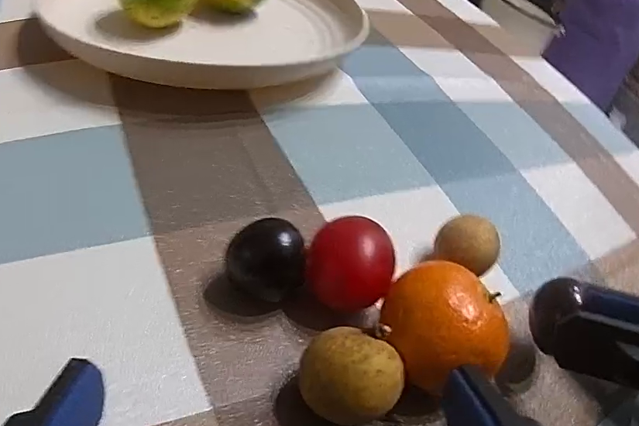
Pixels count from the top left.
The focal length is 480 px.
Using the usual image convention with the origin at the top-left corner, which has a greater row index: the brown fruit seen at (352, 376) or the red fruit seen at (352, 250)?
A) the red fruit
B) the brown fruit
=> B)
Printing this photo line by line beginning at the top, would the brown fruit seen at (352, 376) start printing later than the red fruit seen at (352, 250)?
A) yes
B) no
=> A)
